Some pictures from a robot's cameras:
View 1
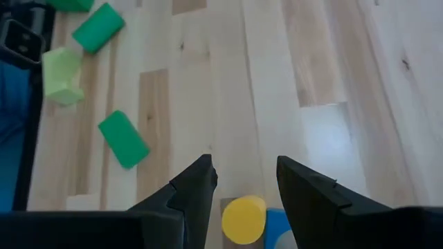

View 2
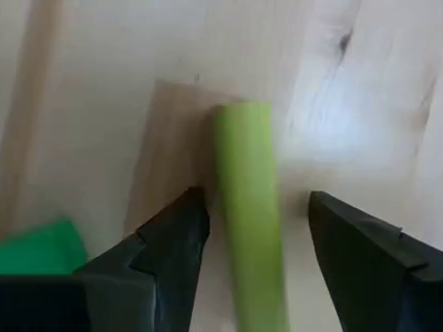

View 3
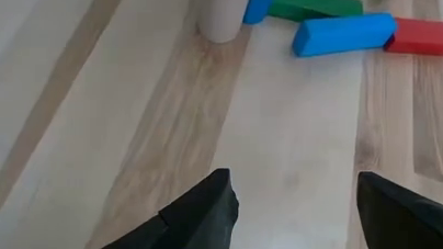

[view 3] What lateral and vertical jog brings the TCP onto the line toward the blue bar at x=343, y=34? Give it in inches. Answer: 1.8 inches to the right / 1.1 inches up
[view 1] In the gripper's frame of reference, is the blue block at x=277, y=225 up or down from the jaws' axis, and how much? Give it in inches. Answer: 3.0 inches down
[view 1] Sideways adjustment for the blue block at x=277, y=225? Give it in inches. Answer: 1.2 inches to the right
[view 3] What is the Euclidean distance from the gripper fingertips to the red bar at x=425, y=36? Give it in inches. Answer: 8.8 inches
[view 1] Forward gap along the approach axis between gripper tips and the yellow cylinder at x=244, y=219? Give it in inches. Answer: 0.9 inches
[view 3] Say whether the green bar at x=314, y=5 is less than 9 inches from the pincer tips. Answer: yes
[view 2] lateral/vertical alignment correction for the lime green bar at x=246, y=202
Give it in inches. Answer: 0.2 inches to the left / 0.4 inches up
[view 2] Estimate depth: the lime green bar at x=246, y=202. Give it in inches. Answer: 3.6 inches
